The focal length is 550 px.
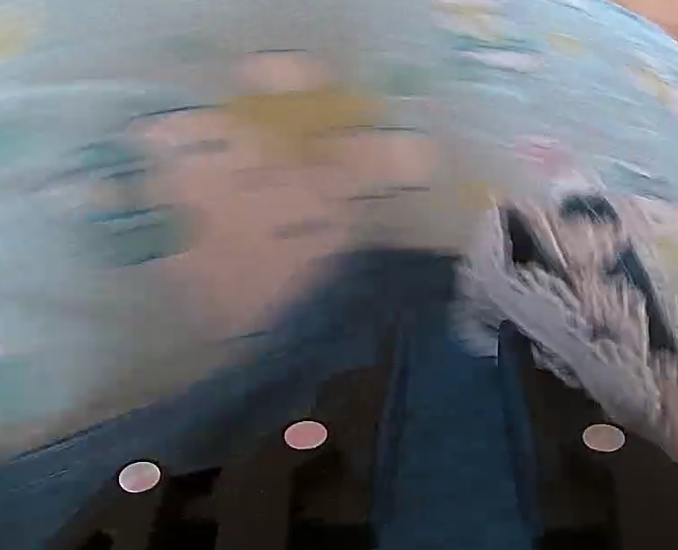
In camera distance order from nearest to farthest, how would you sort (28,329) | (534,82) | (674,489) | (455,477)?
(674,489), (28,329), (455,477), (534,82)

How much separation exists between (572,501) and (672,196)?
0.298m

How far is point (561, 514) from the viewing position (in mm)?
65

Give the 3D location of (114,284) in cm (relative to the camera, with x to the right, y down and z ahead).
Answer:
(-6.4, 0.4, 14.6)

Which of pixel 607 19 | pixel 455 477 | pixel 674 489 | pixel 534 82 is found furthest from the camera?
pixel 607 19

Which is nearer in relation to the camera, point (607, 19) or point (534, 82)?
point (534, 82)

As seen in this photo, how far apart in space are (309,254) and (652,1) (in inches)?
24.29

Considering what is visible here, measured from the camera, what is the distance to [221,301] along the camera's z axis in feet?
0.516

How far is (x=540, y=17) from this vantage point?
32.6 centimetres

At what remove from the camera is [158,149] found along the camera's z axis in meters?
0.169

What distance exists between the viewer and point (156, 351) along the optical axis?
14.3 centimetres

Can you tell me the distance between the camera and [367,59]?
22.9cm

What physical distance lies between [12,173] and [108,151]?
1.32 inches

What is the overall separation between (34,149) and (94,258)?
42 millimetres

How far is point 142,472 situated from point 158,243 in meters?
0.092

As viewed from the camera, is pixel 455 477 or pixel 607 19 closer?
pixel 455 477

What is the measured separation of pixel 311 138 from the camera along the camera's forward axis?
196 millimetres

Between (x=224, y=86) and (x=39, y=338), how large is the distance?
0.364ft

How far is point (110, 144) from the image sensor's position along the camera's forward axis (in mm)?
162

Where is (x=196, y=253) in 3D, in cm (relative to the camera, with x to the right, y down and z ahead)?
(-4.3, -0.5, 16.0)

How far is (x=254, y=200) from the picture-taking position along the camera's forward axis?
175 millimetres

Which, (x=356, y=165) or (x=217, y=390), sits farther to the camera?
(x=356, y=165)

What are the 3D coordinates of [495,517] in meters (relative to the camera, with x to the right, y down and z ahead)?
(0.043, 0.074, 0.148)
